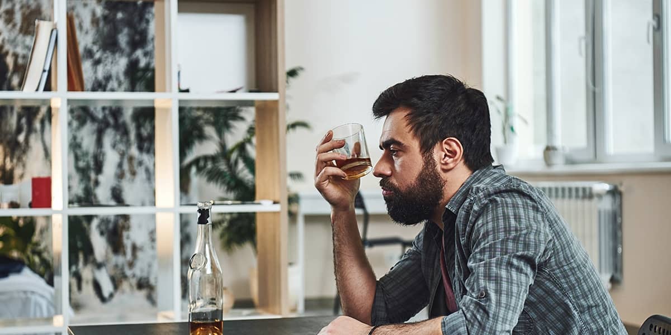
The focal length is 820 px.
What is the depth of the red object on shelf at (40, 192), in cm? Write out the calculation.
Endpoints: (41, 176), (40, 208)
Physical size ≈ 11.7 cm
Size in the image = √((41 − 40)² + (208 − 176)²) = 32 px
Depth = focal length × physical size ÷ size in the image = 820 × 11.7 ÷ 32 = 299.8 cm
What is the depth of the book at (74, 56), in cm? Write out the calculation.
Endpoints: (72, 14), (74, 91)
Physical size ≈ 29.0 cm
Size in the image = √((74 − 72)² + (91 − 14)²) = 77 px
Depth = focal length × physical size ÷ size in the image = 820 × 29.0 ÷ 77 = 308.8 cm
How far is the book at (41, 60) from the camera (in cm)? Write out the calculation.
Endpoints: (47, 20), (33, 92)
Physical size ≈ 26.5 cm
Size in the image = √((47 − 33)² + (92 − 20)²) = 73 px
Depth = focal length × physical size ÷ size in the image = 820 × 26.5 ÷ 73 = 297.7 cm
